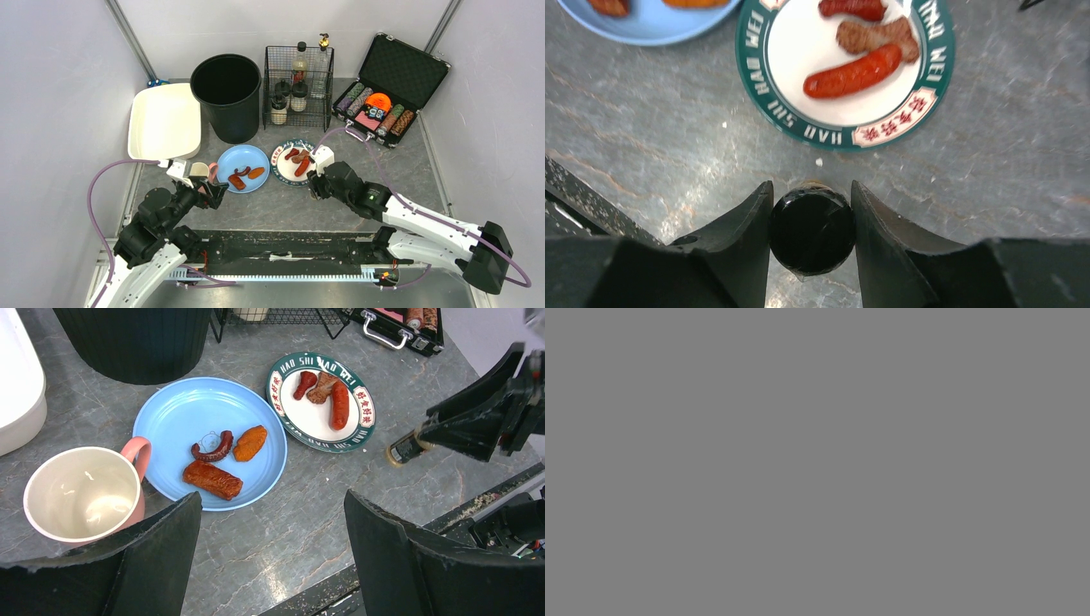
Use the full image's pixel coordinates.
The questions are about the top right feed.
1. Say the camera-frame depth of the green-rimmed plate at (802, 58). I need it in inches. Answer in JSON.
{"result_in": 11}
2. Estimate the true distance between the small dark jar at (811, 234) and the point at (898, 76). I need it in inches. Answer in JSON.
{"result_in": 8}
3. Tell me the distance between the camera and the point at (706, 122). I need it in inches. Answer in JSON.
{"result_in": 11}
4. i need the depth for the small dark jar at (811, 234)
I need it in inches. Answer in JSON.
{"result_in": 5}
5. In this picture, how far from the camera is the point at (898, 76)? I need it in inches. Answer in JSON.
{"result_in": 10}
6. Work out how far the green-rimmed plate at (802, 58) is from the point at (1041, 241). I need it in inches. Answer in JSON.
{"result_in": 10}
